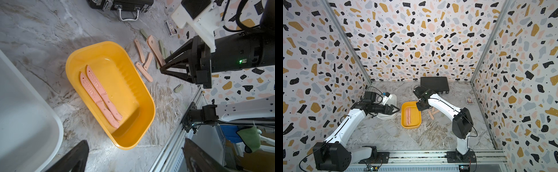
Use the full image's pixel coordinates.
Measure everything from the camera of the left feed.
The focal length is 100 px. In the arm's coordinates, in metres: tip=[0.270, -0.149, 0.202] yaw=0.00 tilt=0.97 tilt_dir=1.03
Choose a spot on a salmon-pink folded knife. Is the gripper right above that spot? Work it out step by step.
Salmon-pink folded knife: pixel (154, 47)
Where the gripper would land: (90, 131)
Gap right in the picture ≈ 0.085 m
Gap up in the picture ≈ 0.176 m
Picture right, in the arm's axes = (cos(yaw), sin(yaw)) = (cos(0.00), sin(0.00)) = (1.000, 0.000)
Picture up, in the arm's axes = (-sin(yaw), cos(yaw)) = (0.000, 1.000)
Move = gap right × picture right + gap up × picture up = 0.085 × (1.000, 0.000) + 0.176 × (0.000, 1.000) = (0.085, 0.176) m
Target = tip + move = (0.270, -0.149) + (0.085, 0.176) = (0.355, 0.027) m
Length of the move = √(0.085² + 0.176²) = 0.195 m
Lined up (within 0.02 m)? 0.195 ≥ 0.02, so no
